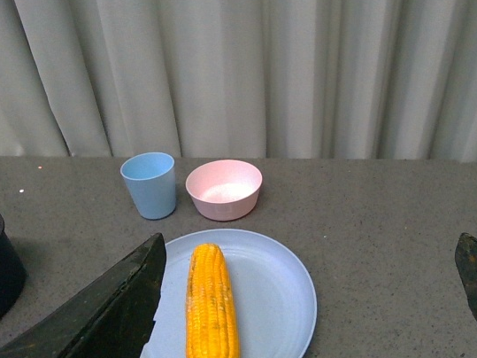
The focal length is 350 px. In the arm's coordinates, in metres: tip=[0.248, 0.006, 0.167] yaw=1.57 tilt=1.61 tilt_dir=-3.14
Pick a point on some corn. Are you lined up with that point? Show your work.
Corn: pixel (212, 338)
Where the gripper would land if lowered vertically: below the image
Error right in the image ≈ -0.071 m
Error up in the image ≈ 0.130 m
Image right, in the arm's axes = (cos(yaw), sin(yaw)) = (cos(1.57), sin(1.57)) = (0.001, 1.000)
Image up, in the arm's axes = (-sin(yaw), cos(yaw)) = (-1.000, 0.001)
Move = error right × image right + error up × image up = -0.071 × (0.001, 1.000) + 0.130 × (-1.000, 0.001) = (-0.130, -0.071) m
Target = tip + move = (0.248, 0.006) + (-0.130, -0.071) = (0.118, -0.065) m
Distance to move = √((-0.130)² + (-0.071)²) = 0.148 m
Lined up (within 0.02 m)? 0.148 ≥ 0.02, so no
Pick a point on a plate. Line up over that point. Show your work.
Plate: pixel (271, 282)
Where the gripper would land if lowered vertically: below the image
Error right in the image ≈ -0.021 m
Error up in the image ≈ 0.233 m
Image right, in the arm's axes = (cos(yaw), sin(yaw)) = (cos(1.57), sin(1.57)) = (0.001, 1.000)
Image up, in the arm's axes = (-sin(yaw), cos(yaw)) = (-1.000, 0.001)
Move = error right × image right + error up × image up = -0.021 × (0.001, 1.000) + 0.233 × (-1.000, 0.001) = (-0.233, -0.021) m
Target = tip + move = (0.248, 0.006) + (-0.233, -0.021) = (0.015, -0.015) m
Distance to move = √((-0.233)² + (-0.021)²) = 0.234 m
Lined up before the move (within 0.02 m)? 0.234 ≥ 0.02, so no
